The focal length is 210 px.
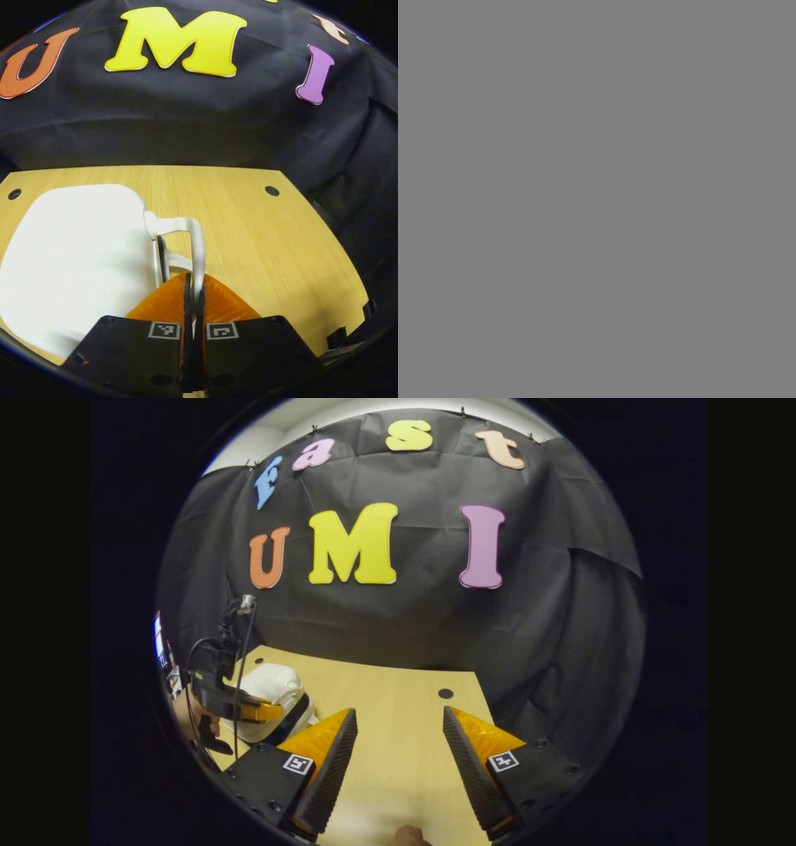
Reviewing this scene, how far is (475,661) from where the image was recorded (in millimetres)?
768

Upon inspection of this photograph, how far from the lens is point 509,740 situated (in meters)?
0.084

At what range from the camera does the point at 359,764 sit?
382 millimetres

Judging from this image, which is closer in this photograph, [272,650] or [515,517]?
[515,517]

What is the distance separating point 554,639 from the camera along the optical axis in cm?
69.8

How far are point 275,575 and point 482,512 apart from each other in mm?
857

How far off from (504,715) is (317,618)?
39.79 inches

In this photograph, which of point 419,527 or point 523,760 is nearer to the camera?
point 523,760

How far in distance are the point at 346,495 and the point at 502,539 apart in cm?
57.3

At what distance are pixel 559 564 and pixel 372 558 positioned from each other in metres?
0.695

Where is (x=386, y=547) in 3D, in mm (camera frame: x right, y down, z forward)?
(-38, -282, 656)

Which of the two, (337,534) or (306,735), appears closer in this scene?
(306,735)

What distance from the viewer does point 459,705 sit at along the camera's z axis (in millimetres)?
609

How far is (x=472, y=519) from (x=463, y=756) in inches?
27.87

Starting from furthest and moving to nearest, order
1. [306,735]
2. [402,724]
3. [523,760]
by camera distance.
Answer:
1. [402,724]
2. [306,735]
3. [523,760]

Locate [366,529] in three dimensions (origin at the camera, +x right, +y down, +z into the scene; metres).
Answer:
(-0.106, -0.361, 0.653)

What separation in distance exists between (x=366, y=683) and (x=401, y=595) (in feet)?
1.191

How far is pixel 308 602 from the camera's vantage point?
777mm

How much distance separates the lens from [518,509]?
55.9 centimetres

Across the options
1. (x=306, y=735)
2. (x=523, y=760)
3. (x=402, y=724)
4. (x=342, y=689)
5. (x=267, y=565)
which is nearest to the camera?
(x=523, y=760)

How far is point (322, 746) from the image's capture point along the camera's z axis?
0.282ft

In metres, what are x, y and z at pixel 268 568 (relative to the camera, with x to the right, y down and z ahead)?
(-0.570, -0.287, 0.795)

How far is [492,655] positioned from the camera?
2.459 feet
